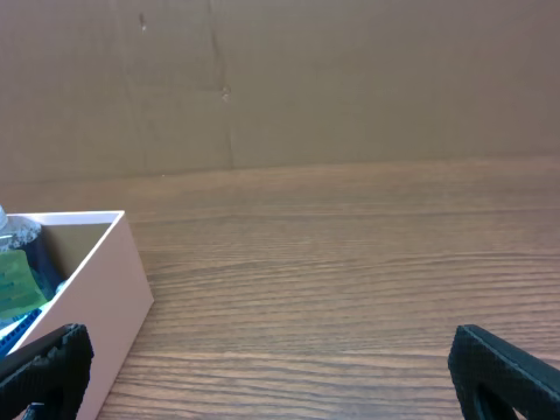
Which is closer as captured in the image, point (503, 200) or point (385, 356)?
point (385, 356)

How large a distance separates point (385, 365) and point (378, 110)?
15.56 inches

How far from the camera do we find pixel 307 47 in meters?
0.532

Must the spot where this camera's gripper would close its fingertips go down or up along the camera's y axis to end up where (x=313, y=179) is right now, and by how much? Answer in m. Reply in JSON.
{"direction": "up", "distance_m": 0.081}

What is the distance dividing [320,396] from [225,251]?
0.670 ft

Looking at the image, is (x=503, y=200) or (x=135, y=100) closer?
(x=503, y=200)

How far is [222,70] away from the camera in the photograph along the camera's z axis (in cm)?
55.2

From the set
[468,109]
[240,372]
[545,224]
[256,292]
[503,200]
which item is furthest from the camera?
[468,109]

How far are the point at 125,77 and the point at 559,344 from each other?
603 millimetres

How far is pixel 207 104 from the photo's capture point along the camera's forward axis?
1.901ft

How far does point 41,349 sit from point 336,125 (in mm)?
553

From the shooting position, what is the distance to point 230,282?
15.20 inches

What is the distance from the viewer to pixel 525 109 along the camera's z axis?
563 millimetres

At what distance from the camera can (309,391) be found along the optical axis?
0.906ft

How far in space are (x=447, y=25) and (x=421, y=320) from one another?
15.81 inches

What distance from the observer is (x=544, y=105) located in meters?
0.560

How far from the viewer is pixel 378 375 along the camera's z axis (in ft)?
0.933

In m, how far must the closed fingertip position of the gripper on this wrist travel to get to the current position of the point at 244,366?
0.223

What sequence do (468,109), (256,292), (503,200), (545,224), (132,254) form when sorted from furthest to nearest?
(468,109)
(503,200)
(545,224)
(256,292)
(132,254)

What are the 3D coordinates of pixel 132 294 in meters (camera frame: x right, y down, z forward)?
(-0.128, 0.074, 0.324)

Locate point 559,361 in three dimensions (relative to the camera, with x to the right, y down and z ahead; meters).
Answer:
(0.206, 0.111, 0.285)

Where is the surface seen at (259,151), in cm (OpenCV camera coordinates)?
(-3.4, -9.6, 61.5)

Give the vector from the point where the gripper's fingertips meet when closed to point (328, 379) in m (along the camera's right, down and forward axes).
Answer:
(0.040, 0.092, 0.189)

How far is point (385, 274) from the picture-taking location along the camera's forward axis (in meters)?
0.381

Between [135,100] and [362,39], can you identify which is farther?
[135,100]

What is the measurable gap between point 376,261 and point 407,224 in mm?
85

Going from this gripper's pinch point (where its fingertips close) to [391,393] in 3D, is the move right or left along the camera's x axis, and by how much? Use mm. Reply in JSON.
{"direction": "right", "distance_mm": 83}
